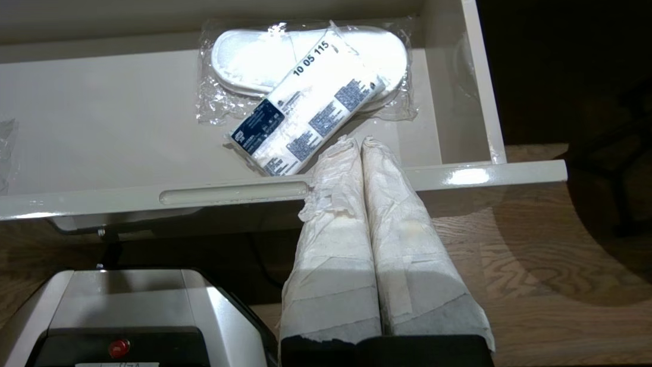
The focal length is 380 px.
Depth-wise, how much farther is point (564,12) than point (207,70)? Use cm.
45.7
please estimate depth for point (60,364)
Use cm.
60.1
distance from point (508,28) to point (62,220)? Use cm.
108.1
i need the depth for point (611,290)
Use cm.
88.8
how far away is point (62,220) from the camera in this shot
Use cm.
31.8
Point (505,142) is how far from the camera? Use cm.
94.8
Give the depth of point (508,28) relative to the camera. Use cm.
100.6
